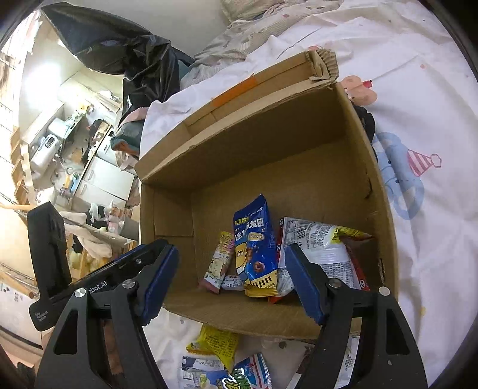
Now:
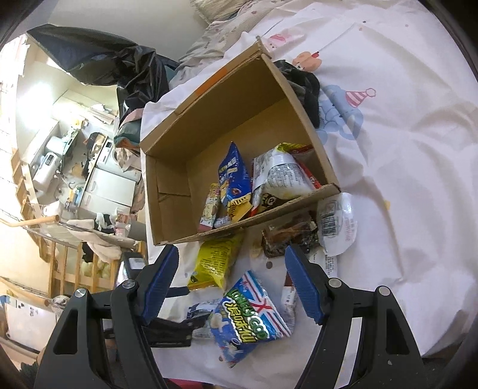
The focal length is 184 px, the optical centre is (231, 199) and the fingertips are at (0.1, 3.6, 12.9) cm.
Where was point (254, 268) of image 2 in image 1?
[264, 349]
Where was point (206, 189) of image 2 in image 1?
[214, 237]
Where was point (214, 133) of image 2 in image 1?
[234, 169]
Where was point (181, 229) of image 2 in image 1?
[181, 279]
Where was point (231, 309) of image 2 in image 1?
[230, 387]
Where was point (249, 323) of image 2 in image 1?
out of view
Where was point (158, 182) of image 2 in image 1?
[155, 220]
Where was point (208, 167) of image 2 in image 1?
[220, 207]
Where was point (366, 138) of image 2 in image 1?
[423, 225]
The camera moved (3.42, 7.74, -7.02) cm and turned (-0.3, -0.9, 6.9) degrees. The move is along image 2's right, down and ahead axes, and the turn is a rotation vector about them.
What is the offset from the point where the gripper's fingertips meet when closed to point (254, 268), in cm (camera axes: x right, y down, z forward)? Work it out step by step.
In image 1: (264, 349)
Lens distortion: too large to triangulate
Estimated depth ≈ 24.7 cm
Right of the camera ≈ 3.2 cm
Down from the camera ≈ 9.9 cm
Offset = (right, down, depth) − fingertips = (3.2, 9.9, 24.7) − (0.1, 3.6, 12.9) = (3.1, 6.3, 11.8) cm
Between the fingers? no
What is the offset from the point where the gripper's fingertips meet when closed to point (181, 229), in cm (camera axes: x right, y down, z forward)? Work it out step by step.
In image 1: (181, 279)
Lens distortion: too large to triangulate
Estimated depth ≈ 34.0 cm
Right of the camera ≈ -9.5 cm
Down from the camera ≈ 5.7 cm
Offset = (right, down, depth) − fingertips = (-9.5, 5.7, 34.0) − (0.1, 3.6, 12.9) = (-9.6, 2.1, 21.1) cm
Between the fingers? no
